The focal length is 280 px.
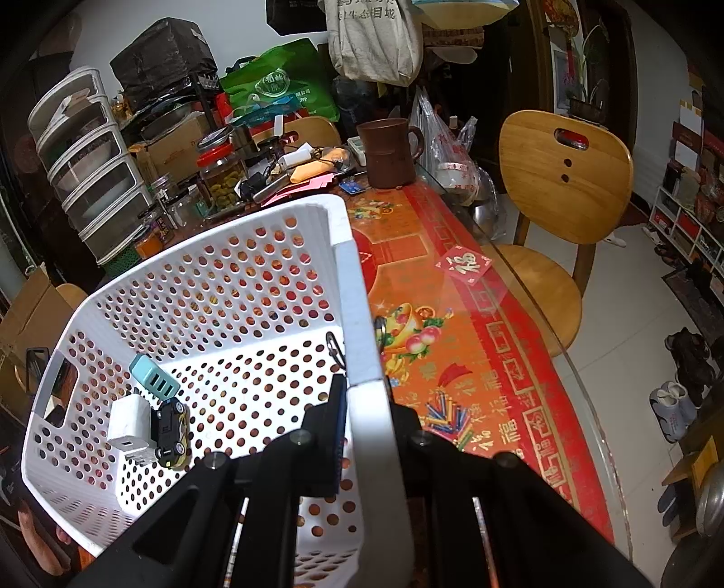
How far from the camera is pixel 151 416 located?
0.593 feet

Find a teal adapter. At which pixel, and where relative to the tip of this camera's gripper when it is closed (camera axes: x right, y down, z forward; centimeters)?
[154,380], offset (-19.6, 3.0, 7.7)

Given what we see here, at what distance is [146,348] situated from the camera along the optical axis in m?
0.243

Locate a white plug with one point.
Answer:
(129, 423)

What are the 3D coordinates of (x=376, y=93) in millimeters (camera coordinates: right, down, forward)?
(69, -827, 817)

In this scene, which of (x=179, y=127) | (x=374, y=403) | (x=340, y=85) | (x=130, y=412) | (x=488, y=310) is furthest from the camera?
(x=340, y=85)

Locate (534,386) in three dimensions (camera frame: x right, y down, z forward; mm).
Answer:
(136, 59, 178)

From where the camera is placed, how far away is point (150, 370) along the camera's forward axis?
0.201m

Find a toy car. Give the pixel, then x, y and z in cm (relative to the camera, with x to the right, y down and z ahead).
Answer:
[170,430], at (-15.8, 10.0, 17.8)

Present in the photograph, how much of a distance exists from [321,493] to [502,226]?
1002 mm

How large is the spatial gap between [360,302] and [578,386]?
0.199 m

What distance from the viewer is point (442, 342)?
0.225 metres

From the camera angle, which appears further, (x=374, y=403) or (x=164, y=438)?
(x=164, y=438)

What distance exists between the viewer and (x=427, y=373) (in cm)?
20.9

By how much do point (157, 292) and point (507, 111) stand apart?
45.10 inches

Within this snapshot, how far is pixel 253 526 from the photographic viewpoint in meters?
0.042

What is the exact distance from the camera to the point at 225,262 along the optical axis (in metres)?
0.195

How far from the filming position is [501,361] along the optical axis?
0.200 m

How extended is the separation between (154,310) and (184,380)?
0.079 metres

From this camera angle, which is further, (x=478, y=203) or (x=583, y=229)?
(x=478, y=203)
